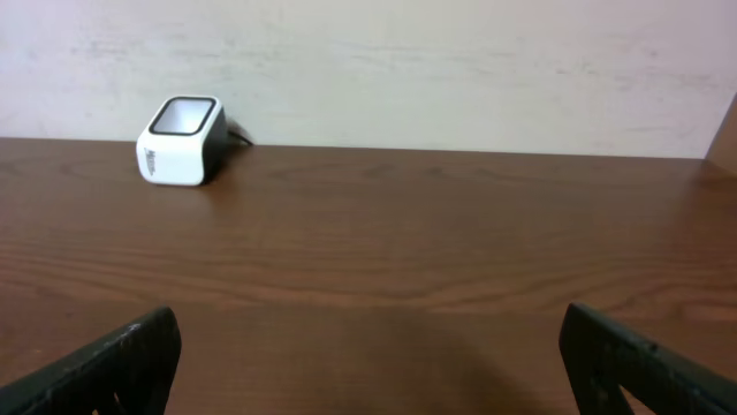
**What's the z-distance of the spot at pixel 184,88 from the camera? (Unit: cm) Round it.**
Roughly 56 centimetres.

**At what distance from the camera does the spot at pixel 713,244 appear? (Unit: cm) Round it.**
It's roughly 40 centimetres from the lens.

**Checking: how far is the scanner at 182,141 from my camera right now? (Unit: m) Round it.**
It's about 0.46 metres away.

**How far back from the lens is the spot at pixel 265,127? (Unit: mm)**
I'd say 590 millimetres.

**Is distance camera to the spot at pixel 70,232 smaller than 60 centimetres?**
Yes.

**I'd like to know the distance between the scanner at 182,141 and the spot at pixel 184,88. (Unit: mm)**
I get 148 millimetres.

